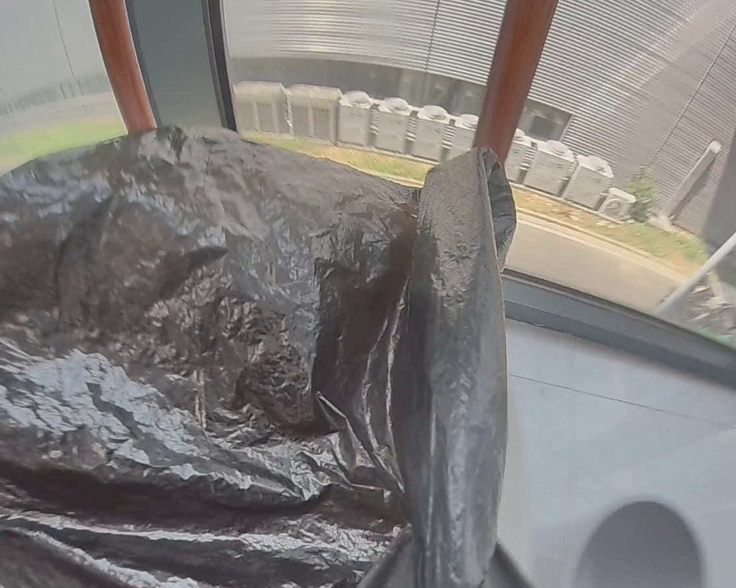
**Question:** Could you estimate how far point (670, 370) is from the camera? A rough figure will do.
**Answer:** Approx. 608mm.

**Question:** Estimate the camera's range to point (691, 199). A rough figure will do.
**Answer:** Approx. 425mm.

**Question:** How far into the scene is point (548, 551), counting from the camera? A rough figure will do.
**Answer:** Approx. 397mm.

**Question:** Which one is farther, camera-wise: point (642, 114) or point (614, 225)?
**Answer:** Point (614, 225).

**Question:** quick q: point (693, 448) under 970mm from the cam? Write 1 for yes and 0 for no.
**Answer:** 1

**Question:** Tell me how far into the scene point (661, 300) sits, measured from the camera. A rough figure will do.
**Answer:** Approx. 593mm.

